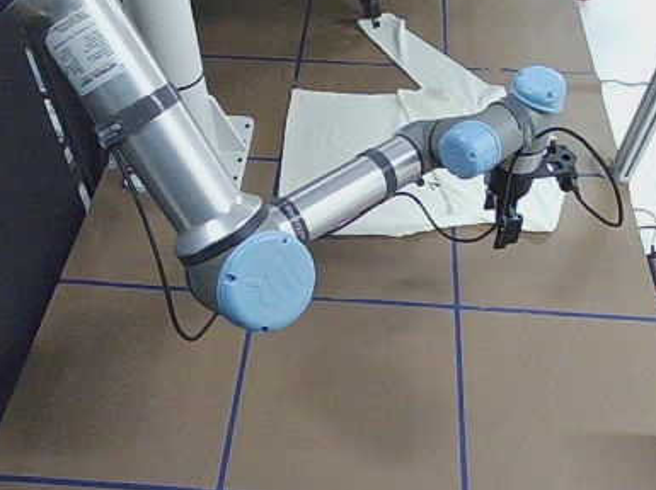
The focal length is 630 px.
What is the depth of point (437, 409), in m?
1.11
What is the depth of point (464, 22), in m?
1.82
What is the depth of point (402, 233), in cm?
134.0
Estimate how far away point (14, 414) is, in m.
1.10
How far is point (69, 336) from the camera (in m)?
1.19
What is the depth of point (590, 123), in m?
1.56
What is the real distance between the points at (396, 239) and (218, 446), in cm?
57.1
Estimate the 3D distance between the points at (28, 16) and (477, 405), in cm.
86.8
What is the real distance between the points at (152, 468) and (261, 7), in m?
1.42
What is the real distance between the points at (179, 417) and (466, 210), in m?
0.74
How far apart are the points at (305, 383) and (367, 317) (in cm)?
18.7
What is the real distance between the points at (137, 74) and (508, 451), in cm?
80.6
